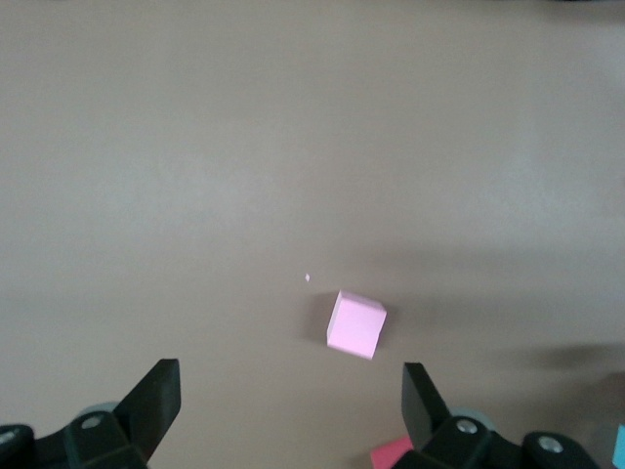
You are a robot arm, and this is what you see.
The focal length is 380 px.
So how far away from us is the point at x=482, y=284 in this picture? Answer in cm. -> 54
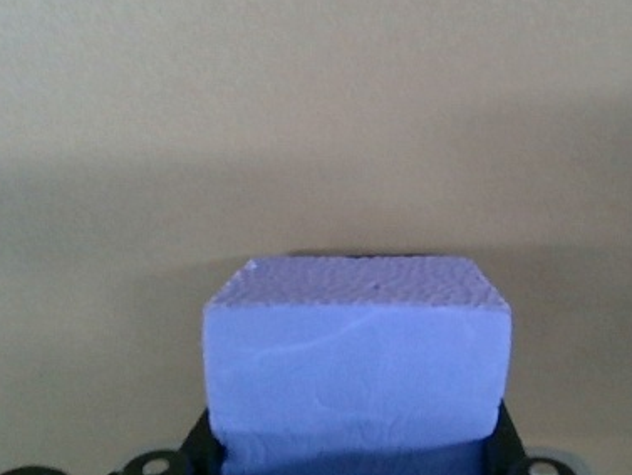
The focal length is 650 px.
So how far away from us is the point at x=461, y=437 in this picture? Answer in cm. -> 12
